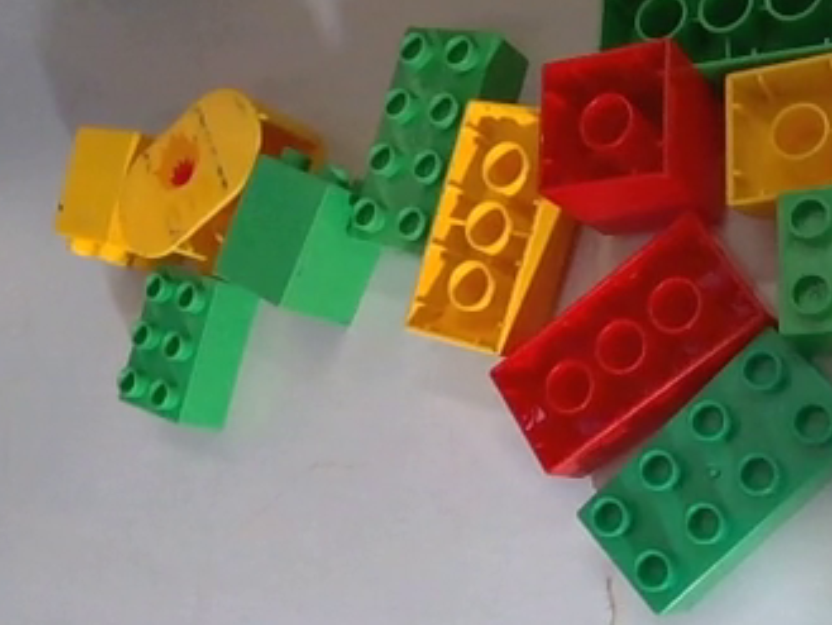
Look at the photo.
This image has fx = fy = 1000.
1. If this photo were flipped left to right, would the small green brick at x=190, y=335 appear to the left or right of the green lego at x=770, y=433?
right
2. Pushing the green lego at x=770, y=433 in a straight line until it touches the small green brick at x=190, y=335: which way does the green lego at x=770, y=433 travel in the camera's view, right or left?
left
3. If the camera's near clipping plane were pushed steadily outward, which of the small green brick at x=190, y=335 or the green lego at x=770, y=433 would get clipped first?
the green lego
